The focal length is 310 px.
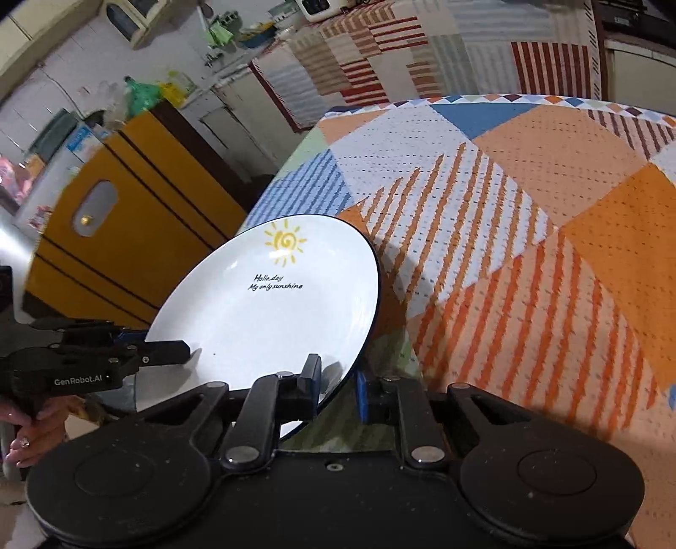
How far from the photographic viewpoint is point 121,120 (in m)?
1.48

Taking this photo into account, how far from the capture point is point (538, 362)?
0.469 ft

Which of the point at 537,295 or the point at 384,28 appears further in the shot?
the point at 384,28

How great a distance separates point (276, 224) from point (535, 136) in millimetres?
237

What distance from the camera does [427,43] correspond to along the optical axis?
0.74 meters

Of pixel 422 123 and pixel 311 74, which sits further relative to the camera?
pixel 311 74

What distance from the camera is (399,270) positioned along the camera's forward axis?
0.716 ft

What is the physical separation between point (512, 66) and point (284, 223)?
97.9cm

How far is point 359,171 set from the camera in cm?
29.7

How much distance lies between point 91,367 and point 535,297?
271 mm

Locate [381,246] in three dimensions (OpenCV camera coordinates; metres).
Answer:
(0.036, -0.036, 0.237)

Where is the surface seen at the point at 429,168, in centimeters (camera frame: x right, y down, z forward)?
(8.4, -11.0, 25.2)

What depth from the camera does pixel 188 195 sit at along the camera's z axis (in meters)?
0.46

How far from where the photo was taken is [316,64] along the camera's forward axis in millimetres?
1008

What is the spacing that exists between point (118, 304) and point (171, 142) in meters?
0.27

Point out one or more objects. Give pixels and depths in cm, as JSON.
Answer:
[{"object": "table", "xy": [528, 211], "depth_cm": 18.6}]

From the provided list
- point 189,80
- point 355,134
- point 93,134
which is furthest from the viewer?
point 189,80

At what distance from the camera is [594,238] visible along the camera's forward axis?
151 mm
